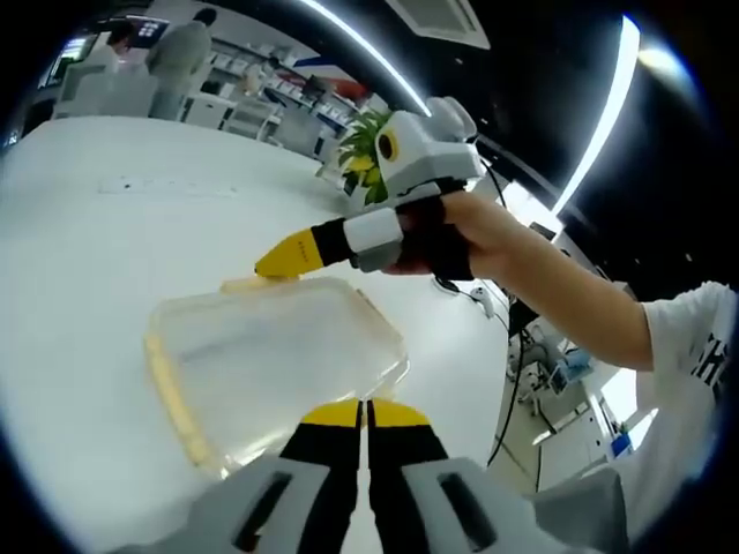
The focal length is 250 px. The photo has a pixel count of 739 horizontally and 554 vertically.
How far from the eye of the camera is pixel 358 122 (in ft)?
1.863

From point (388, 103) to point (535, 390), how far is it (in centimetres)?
629.8

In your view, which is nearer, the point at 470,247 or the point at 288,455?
the point at 288,455

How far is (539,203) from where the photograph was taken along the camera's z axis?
3.840 m

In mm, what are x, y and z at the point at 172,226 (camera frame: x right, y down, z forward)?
(-239, -74, 227)

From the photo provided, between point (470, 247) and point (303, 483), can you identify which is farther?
point (470, 247)

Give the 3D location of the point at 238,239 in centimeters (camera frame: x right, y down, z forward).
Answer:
(-17.0, -6.4, 29.4)

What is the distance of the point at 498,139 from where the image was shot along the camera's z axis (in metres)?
3.675

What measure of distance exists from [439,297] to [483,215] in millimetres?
461

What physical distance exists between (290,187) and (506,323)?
3.068 feet

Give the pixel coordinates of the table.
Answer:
[103,231]

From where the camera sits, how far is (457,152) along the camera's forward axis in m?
0.142

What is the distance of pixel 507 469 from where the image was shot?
4.704 ft

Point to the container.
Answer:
[271,358]

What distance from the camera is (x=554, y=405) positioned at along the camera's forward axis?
244.8 cm

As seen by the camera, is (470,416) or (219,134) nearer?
(470,416)

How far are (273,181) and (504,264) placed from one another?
55.7 centimetres

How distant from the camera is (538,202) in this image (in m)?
3.851

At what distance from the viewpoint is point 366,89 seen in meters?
4.318
